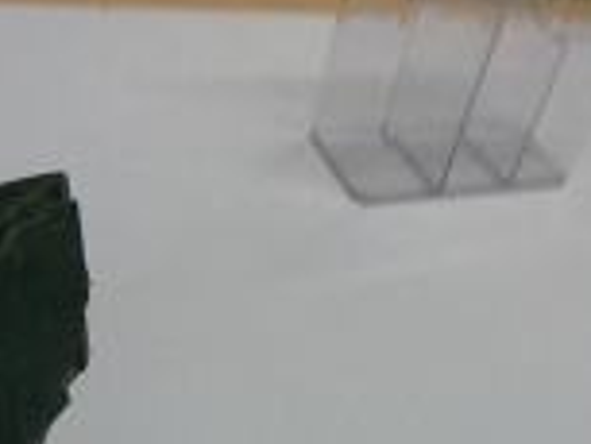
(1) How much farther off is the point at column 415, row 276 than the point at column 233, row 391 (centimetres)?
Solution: 6.1 centimetres
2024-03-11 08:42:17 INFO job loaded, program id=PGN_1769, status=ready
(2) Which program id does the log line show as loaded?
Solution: PGN_1769
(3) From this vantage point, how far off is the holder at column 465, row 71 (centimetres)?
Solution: 34.3 centimetres
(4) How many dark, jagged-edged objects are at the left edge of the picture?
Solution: There is one.
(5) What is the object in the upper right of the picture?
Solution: It is a clear plastic holder with upright dividers.
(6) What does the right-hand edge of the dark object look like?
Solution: Its edge is rough and jagged.
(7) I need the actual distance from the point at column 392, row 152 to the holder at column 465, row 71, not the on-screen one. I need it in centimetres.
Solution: 4.7 centimetres
